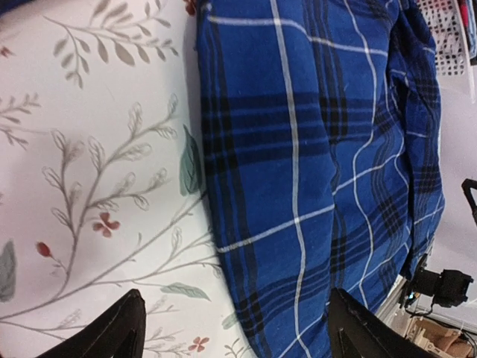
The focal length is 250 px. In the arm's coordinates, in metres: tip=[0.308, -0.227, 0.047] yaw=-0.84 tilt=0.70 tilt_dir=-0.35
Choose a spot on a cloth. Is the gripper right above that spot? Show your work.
Cloth: pixel (282, 151)
Where the gripper would land: (185, 261)
Gap right in the image: about 0.056 m
Gap up in the image: about 0.058 m
Image right, in the arm's axes = (cos(yaw), sin(yaw)) = (cos(-0.84), sin(-0.84)) = (0.667, -0.745)
Image up, in the arm's axes = (-sin(yaw), cos(yaw)) = (0.745, 0.667)
Move = gap right * image right + gap up * image up = 0.056 * (0.667, -0.745) + 0.058 * (0.745, 0.667) = (0.081, -0.003) m
Target = tip + move = (0.308, -0.227) + (0.081, -0.003) = (0.389, -0.230) m
Distance to move = sqrt(0.081^2 + (-0.003)^2) = 0.081 m
Lined up (within 0.02 m)? 0.081 >= 0.02, so no
